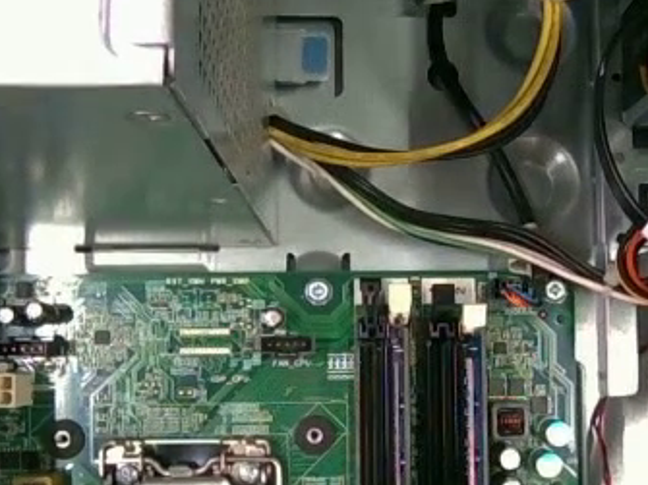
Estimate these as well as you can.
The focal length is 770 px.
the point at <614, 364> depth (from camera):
234 mm
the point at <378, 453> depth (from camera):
222 mm
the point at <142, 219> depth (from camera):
197 mm
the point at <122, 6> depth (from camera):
98 mm
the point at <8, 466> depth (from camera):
228 mm
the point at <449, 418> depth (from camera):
218 mm
